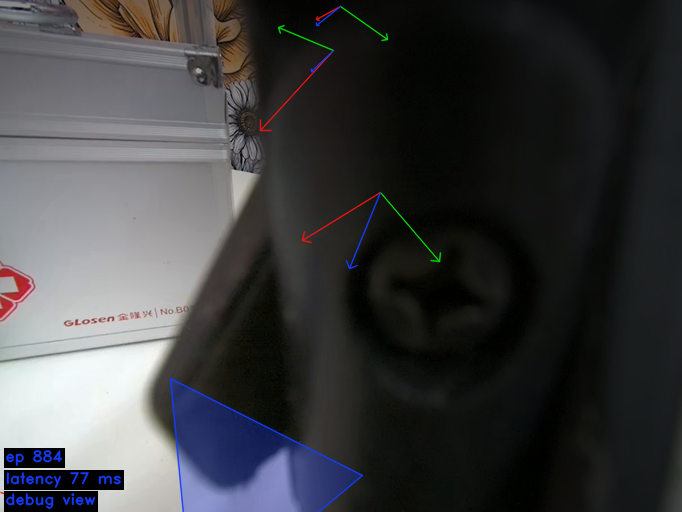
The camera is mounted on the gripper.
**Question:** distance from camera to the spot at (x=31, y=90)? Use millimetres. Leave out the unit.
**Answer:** 210

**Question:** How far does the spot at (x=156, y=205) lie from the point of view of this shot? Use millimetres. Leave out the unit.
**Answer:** 241

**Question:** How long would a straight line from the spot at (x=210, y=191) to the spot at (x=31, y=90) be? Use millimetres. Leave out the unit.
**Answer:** 84

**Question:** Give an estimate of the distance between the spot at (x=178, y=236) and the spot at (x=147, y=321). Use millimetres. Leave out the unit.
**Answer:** 59

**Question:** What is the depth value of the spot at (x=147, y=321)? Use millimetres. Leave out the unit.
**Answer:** 267

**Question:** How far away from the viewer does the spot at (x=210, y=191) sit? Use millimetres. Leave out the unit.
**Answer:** 244

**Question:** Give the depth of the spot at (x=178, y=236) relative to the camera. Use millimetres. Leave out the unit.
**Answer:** 251

